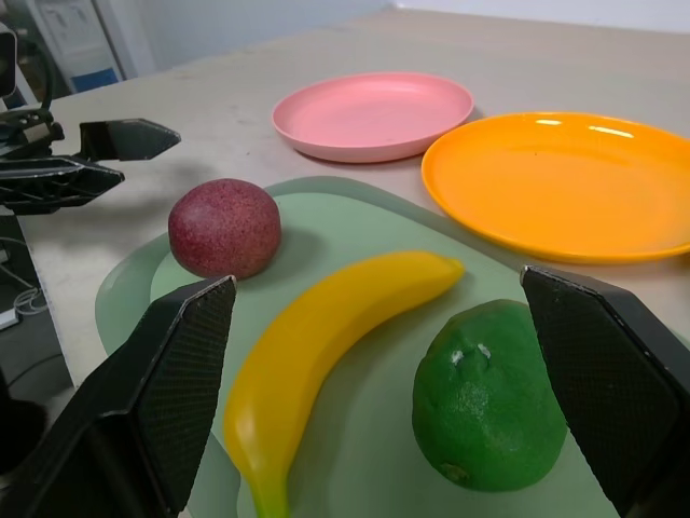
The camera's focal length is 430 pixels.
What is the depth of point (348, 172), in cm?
35.7
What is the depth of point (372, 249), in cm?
27.0
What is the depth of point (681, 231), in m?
0.245
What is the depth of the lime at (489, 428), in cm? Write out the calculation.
True size ≈ 6.0 cm
Endpoints: (453, 316), (510, 490)
Size in pixels = √((510 − 453)² + (490 − 316)²) = 183 px
Distance = focal length × true size ÷ size in pixels = 430 × 6.0 ÷ 183 = 14.1 cm
